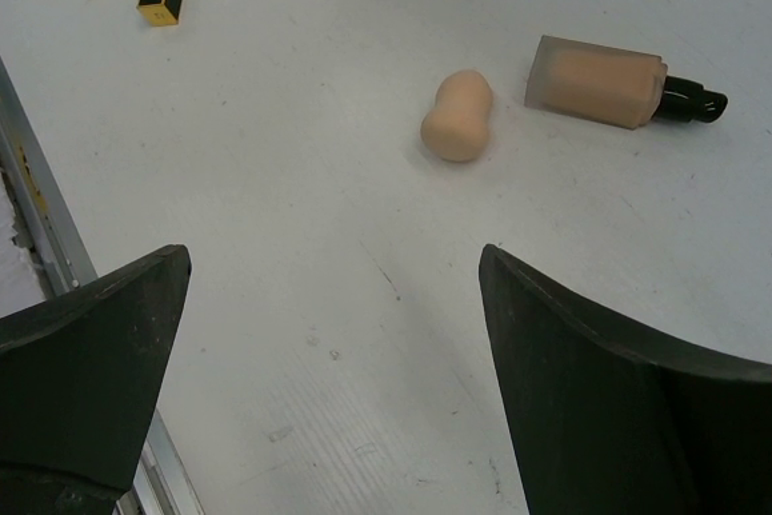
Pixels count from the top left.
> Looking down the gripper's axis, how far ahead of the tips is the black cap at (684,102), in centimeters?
13.5 centimeters
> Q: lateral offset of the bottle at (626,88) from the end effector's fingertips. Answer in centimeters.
15.0 centimeters to the right
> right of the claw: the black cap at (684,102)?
yep
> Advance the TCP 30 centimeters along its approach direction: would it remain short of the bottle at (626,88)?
nope
